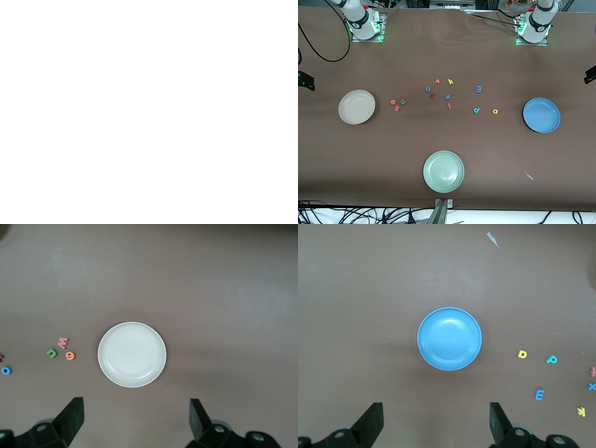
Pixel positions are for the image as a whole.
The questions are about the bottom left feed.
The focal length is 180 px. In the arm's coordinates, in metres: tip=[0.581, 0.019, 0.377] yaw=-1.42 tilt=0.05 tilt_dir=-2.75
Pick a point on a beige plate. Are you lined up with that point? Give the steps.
Beige plate: at (131, 354)
Spot straight below the gripper: (143, 336)
Gap right in the image ≈ -0.038 m
Gap up in the image ≈ -0.055 m
Image right, in the arm's axes = (cos(yaw), sin(yaw)) = (cos(-1.42), sin(-1.42)) = (0.150, -0.989)
Image up, in the arm's axes = (-sin(yaw), cos(yaw)) = (0.989, 0.150)
Move = gap right * image right + gap up * image up = -0.038 * (0.150, -0.989) + (-0.055) * (0.989, 0.150) = (-0.060, 0.029) m
New position = tip + move = (0.581, 0.019) + (-0.060, 0.029) = (0.521, 0.048) m
Distance to move = sqrt((-0.060)^2 + 0.029^2) = 0.067 m
Lined up (within 0.02 m)? 0.067 >= 0.02, so no
